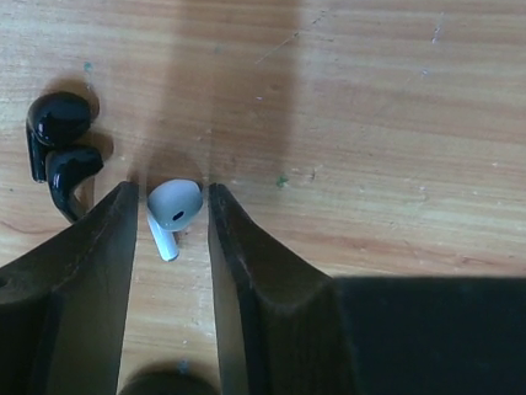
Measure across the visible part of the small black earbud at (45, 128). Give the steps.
Actual span: about 1.4 cm
Edge pixels: (28, 114), (67, 146)
Span in the image = sqrt((67 - 28)^2 + (146 - 114)^2) = 50 px
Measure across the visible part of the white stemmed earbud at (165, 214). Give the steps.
Actual span: about 1.4 cm
Edge pixels: (147, 205), (187, 224)
Span in the image = sqrt((187 - 147)^2 + (224 - 205)^2) = 44 px
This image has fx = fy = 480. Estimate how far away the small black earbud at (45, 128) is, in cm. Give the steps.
Distance from the camera = focal length * actual span / span in the image = 480 * 1.4 / 50 = 13.4 cm
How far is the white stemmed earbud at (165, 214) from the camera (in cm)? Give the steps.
Distance from the camera = focal length * actual span / span in the image = 480 * 1.4 / 44 = 15.3 cm
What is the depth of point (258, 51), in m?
0.126
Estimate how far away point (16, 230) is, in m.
0.164
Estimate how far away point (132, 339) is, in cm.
19.1
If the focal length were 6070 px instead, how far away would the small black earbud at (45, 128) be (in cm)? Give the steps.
Distance from the camera = focal length * actual span / span in the image = 6070 * 1.4 / 50 = 170.0 cm
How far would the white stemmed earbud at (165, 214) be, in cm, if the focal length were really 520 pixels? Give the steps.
Distance from the camera = focal length * actual span / span in the image = 520 * 1.4 / 44 = 16.5 cm
